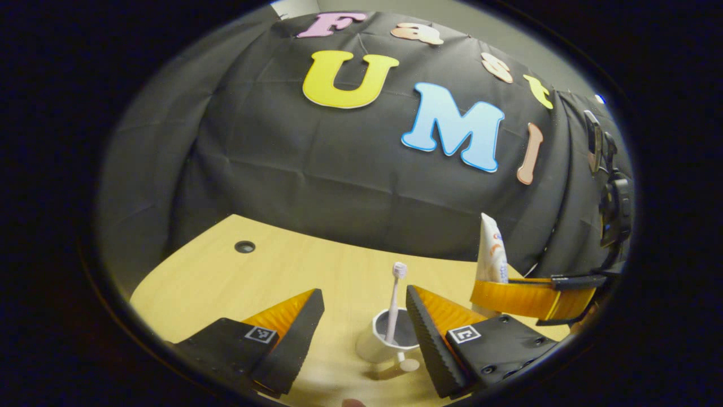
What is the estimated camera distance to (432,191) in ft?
2.10

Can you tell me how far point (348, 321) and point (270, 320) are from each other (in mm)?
244

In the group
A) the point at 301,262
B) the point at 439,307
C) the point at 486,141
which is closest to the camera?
the point at 439,307

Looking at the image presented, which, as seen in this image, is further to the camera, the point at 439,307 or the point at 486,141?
the point at 486,141

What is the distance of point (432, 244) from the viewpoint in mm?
708

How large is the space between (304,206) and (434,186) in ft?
1.60

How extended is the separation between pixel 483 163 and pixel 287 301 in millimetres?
799

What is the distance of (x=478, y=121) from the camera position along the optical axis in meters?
0.55

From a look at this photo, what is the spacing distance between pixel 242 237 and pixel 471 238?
887mm

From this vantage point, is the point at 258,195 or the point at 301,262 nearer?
the point at 301,262

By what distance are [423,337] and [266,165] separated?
688mm

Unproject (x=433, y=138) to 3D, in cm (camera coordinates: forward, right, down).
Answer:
(58.6, 26.1, -28.6)

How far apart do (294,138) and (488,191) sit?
31.75 inches

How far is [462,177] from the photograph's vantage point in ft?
2.04

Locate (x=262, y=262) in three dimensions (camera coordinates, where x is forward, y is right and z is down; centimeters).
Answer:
(36.7, -24.0, 15.0)

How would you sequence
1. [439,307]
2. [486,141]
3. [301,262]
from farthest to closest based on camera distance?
[486,141], [301,262], [439,307]

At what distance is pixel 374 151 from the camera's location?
1.924ft

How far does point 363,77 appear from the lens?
1.673 ft

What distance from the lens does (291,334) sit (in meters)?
0.07

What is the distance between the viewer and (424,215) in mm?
669

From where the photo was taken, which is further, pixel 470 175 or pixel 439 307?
pixel 470 175

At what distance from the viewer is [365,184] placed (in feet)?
2.04

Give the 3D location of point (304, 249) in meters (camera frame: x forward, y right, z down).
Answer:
(0.470, -0.161, 0.134)
